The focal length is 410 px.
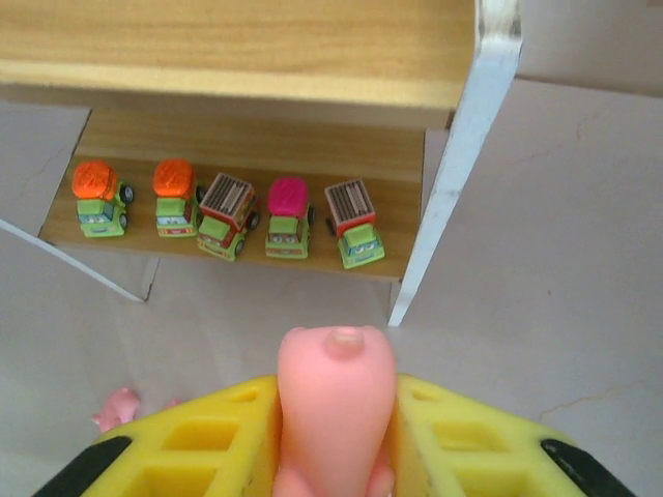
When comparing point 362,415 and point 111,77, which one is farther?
point 111,77

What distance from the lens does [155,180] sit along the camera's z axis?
28.4cm

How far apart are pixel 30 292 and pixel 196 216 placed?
1.024 feet

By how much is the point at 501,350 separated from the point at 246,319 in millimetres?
271

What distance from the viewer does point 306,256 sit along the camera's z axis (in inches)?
11.15

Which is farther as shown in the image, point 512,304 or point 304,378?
point 512,304

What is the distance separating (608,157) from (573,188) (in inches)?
2.58

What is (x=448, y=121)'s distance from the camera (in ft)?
0.426

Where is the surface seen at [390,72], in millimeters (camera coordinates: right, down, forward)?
(19, -56, 130)

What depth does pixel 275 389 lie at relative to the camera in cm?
8.2

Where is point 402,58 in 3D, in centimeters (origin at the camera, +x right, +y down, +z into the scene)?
(2.4, -6.2, 13.2)

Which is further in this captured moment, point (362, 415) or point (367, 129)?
point (367, 129)

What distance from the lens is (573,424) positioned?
1.272ft

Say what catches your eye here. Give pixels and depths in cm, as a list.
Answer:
- pink pig (334, 399): 7.8 cm

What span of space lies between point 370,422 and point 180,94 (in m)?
0.117

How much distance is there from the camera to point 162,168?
28.9 centimetres

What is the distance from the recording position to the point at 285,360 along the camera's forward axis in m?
0.086

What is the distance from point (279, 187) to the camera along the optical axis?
0.911 ft
